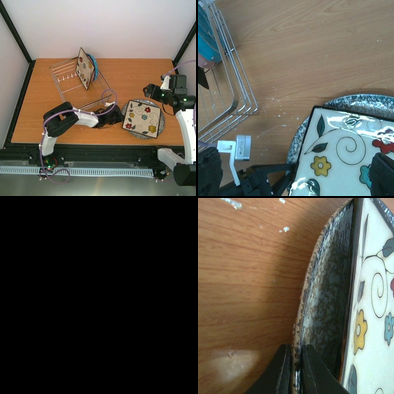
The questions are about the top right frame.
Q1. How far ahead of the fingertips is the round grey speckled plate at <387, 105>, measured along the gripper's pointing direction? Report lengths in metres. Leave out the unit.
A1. 0.184

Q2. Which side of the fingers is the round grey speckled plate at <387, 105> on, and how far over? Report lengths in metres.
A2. 0.147 to the right

